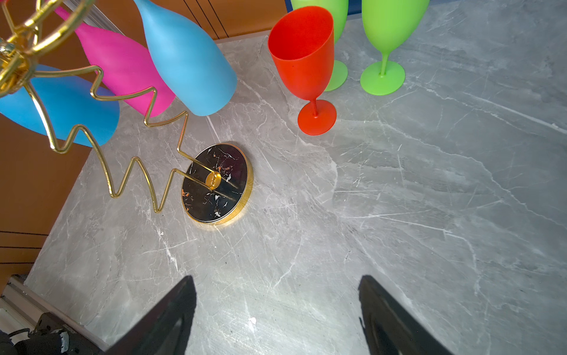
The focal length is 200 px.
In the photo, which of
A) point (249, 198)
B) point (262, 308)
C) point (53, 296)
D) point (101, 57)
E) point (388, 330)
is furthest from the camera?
point (53, 296)

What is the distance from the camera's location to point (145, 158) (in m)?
0.518

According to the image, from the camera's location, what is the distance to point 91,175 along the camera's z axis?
571 mm

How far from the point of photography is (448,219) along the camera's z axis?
10.50 inches

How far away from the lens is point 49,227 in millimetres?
586

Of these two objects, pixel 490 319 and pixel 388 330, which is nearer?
pixel 388 330

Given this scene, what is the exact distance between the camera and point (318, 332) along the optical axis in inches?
10.69

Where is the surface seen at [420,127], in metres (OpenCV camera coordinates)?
(0.231, -0.067, 0.319)

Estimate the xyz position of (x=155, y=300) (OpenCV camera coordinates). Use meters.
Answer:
(-0.225, 0.224, 0.369)

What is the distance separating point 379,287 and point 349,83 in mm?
385

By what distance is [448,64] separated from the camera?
339mm

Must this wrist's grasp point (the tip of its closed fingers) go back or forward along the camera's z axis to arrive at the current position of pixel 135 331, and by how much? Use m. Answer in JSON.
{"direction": "back", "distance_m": 0.031}

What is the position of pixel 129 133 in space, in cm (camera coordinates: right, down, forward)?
(-43.1, -10.5, 58.1)

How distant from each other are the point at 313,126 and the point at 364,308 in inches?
12.80

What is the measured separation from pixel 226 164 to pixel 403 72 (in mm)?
365

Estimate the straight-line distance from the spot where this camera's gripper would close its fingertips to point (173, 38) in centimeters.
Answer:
23.9

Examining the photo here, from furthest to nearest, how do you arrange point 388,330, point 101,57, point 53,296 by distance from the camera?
point 53,296
point 101,57
point 388,330

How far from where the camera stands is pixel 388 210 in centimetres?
29.4

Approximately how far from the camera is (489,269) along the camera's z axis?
0.782 feet

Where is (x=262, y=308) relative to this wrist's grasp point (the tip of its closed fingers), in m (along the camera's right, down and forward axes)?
(-0.021, 0.146, 0.210)

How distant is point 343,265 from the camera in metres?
0.289

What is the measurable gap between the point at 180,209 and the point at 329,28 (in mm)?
402

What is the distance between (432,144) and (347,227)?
0.583 feet

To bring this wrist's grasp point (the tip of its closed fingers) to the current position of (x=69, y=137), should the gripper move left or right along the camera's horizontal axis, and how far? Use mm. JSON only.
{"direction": "left", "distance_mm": 196}

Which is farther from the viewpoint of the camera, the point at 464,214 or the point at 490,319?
the point at 464,214

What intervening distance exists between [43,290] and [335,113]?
2.533ft

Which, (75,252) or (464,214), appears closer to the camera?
(464,214)
